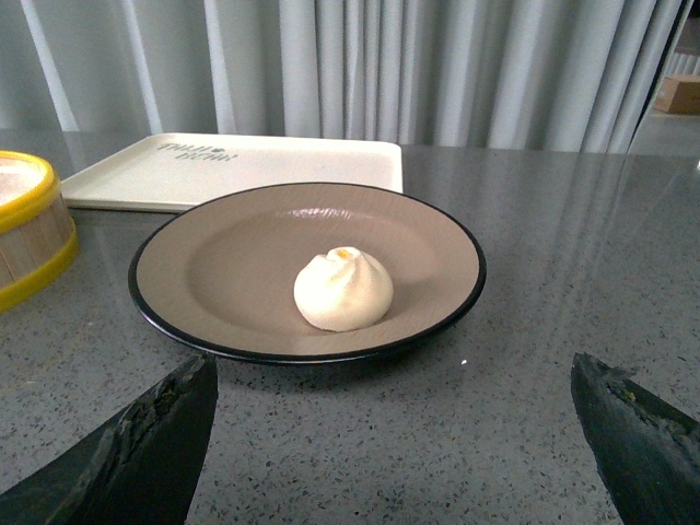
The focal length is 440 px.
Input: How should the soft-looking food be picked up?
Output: Gently, without squeezing it.
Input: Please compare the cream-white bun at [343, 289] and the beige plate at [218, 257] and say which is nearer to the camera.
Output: cream-white bun
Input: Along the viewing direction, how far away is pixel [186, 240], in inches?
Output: 12.2
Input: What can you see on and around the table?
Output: There is a bun on a round dark-rimmed plate, a pale rectangular tray, part of a round yellow-rimmed container, grey curtains behind and dark gripper fingers in front.
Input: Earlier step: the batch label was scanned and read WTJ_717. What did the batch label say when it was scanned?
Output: WTJ_717.
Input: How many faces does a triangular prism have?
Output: A triangular prism has five faces.
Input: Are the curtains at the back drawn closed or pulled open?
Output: The curtains are drawn closed.
